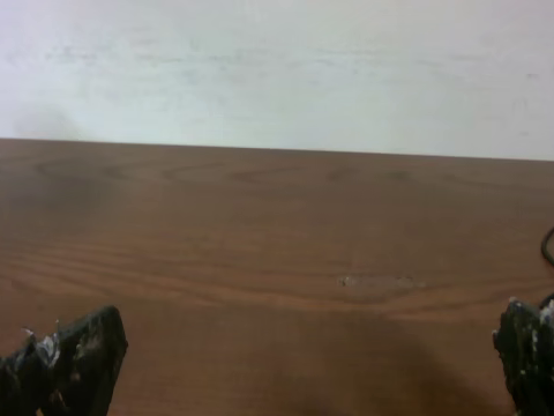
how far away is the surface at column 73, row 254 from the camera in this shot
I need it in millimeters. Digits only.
403
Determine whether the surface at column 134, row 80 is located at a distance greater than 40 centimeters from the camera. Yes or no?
Yes
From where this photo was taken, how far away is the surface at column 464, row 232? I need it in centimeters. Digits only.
41.2
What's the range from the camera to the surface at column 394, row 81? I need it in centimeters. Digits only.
54.3
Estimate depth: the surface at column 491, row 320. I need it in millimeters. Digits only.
304
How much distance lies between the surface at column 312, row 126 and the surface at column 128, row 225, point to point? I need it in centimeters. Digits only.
31.2
